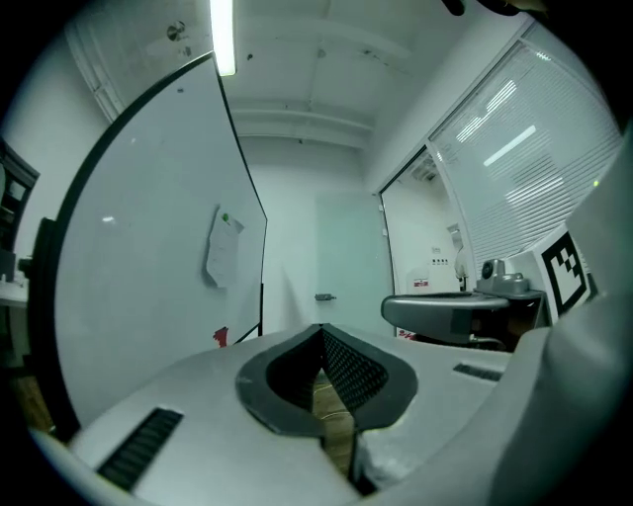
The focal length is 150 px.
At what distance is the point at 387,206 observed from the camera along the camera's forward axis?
1843 mm

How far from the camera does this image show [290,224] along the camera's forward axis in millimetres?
1857

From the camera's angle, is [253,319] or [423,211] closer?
[253,319]

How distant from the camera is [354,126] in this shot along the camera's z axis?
1.903 m

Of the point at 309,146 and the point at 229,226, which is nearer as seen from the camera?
the point at 229,226

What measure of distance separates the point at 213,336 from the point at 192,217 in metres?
0.409

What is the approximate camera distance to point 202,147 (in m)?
0.322

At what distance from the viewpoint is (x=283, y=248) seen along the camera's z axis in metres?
1.768

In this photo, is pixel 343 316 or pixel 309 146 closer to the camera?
pixel 343 316

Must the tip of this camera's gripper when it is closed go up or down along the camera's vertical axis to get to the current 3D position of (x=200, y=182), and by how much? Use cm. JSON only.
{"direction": "up", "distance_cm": 26.1}

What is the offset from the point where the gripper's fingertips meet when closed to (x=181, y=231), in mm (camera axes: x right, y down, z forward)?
(-352, -105, 190)

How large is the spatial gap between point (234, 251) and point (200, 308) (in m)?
0.330

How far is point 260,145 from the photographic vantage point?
2.143 m

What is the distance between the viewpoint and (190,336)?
0.310 m

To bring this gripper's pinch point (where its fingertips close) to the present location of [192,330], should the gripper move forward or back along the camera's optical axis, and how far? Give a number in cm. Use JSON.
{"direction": "forward", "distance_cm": 21.3}

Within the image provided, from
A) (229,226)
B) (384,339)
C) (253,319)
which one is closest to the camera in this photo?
(384,339)

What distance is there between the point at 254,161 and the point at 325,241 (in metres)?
1.712

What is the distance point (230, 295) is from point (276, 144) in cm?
261.6

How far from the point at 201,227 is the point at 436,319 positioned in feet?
1.802

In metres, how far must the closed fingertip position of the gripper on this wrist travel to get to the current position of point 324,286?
1.630

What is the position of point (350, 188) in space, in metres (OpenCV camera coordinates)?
(0.513, -0.977, 2.154)

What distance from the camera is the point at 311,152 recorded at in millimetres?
2274

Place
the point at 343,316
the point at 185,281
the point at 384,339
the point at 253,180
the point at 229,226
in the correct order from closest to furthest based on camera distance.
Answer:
1. the point at 384,339
2. the point at 185,281
3. the point at 229,226
4. the point at 343,316
5. the point at 253,180

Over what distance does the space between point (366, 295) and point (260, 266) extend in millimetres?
1234

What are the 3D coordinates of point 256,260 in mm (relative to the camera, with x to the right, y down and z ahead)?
(-441, 63, 1043)

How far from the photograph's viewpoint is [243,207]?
736 millimetres

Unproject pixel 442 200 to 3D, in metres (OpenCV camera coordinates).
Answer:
(2.777, -1.149, 2.633)
